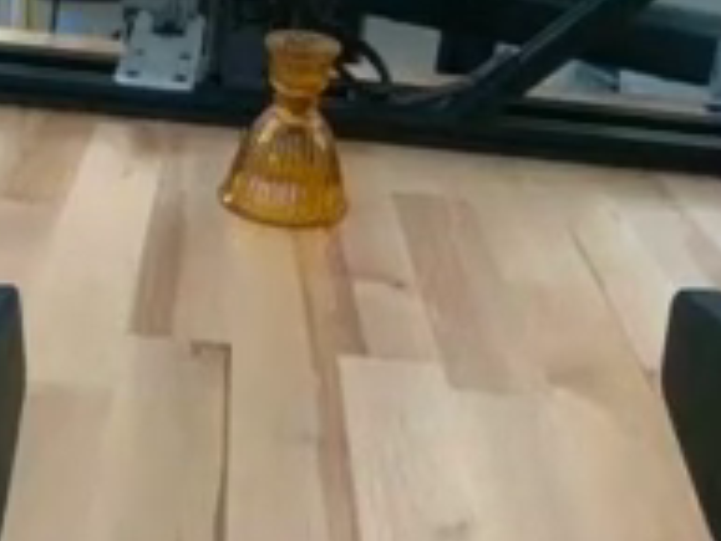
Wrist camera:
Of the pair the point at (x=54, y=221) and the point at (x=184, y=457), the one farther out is the point at (x=54, y=221).
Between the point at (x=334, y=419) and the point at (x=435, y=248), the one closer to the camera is the point at (x=334, y=419).
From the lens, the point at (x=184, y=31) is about 80.3 centimetres away.
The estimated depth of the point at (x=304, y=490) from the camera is 43.9 centimetres.
